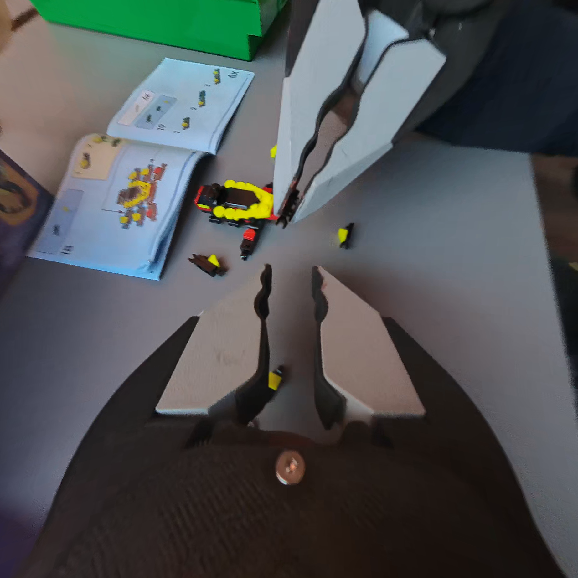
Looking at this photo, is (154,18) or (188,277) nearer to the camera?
(188,277)

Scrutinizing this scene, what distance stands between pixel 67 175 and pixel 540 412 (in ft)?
1.22

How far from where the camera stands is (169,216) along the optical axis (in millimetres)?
183

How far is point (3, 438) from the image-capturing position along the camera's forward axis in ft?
0.47

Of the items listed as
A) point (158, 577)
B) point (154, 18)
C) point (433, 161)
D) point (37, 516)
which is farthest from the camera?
point (154, 18)

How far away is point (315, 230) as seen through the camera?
19.9cm

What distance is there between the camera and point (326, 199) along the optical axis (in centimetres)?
14.0

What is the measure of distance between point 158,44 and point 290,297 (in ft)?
1.16

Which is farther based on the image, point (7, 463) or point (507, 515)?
point (7, 463)

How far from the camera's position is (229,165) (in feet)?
0.74

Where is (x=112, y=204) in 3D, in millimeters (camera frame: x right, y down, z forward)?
(-133, -64, 194)

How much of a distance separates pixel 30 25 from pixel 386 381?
0.54m

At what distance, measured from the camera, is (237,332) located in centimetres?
8.8

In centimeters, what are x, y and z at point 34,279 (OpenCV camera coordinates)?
(-17.7, -0.7, 18.0)

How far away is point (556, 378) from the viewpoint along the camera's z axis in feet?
0.51

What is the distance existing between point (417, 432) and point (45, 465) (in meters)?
0.19

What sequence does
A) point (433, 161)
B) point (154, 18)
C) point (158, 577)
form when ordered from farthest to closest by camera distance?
point (154, 18)
point (433, 161)
point (158, 577)

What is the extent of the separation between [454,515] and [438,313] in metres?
0.15

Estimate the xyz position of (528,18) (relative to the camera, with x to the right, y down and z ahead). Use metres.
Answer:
(0.174, -0.196, 0.180)

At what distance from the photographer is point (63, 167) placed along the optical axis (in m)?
0.22

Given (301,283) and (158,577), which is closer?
(158,577)

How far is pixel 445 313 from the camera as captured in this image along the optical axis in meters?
0.17

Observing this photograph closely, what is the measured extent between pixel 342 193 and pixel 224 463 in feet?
0.69
